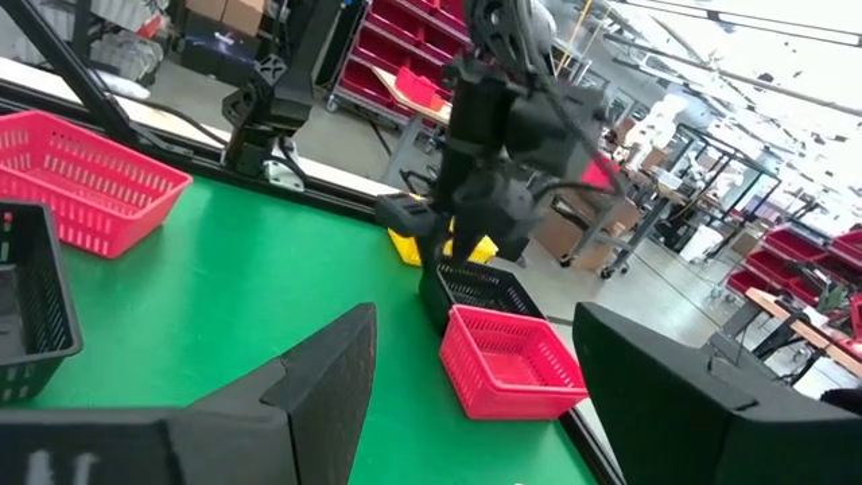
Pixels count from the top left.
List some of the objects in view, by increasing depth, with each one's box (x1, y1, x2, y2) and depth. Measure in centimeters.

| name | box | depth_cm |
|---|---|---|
| black plastic basket | [0, 201, 82, 404] | 27.6 |
| red plastic basket | [0, 112, 191, 259] | 42.7 |
| red plastic basket | [440, 304, 589, 420] | 51.3 |
| red storage shelf | [353, 30, 409, 74] | 369.9 |
| red storage shelf | [342, 59, 392, 108] | 384.5 |
| red storage shelf | [764, 229, 824, 261] | 402.4 |
| red storage shelf | [745, 251, 797, 288] | 413.9 |
| red storage shelf | [727, 269, 769, 295] | 435.5 |

